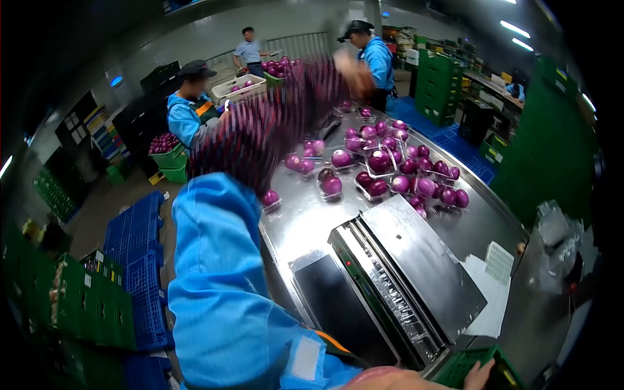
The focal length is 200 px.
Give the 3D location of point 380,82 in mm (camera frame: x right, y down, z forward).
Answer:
(564, -837, 1159)

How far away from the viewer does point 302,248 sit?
740 millimetres

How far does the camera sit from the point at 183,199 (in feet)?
0.598

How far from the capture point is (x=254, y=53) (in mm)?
3229

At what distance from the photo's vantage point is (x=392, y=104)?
1.408m

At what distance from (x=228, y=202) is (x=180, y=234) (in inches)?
2.40

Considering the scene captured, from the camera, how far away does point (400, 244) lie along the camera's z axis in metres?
0.526

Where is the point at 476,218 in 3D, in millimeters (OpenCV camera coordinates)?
(807, 81, 651)

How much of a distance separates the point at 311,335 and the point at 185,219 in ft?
0.555

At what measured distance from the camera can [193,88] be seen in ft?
3.476

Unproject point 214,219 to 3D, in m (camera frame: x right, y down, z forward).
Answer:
(-0.083, 0.018, 0.180)

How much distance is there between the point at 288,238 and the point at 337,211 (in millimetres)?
246

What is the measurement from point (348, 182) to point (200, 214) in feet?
2.838

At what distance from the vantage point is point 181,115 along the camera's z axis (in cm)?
103.3

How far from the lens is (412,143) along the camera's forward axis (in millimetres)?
1101

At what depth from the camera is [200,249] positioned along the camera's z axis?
6.54 inches

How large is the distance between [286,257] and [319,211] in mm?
266
